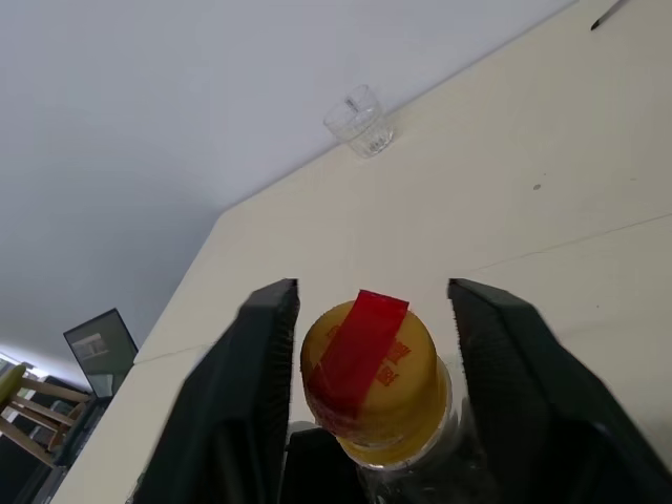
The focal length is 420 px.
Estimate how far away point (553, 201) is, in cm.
30.2
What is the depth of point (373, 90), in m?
0.596
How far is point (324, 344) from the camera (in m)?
0.080
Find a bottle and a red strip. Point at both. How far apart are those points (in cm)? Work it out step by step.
Bottle: at (410, 440), depth ~ 8.2 cm
Red strip: at (343, 375), depth ~ 7.7 cm
Difference in the image plane ~ 2.0 cm
Depth difference = 8.2 - 7.7 = 0.5 cm
Distance = sqrt(difference in the image plane**2 + depth difference**2) = sqrt(2.0**2 + 0.5**2) = 2.1 cm
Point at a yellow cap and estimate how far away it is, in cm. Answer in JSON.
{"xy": [402, 410], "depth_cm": 7.6}
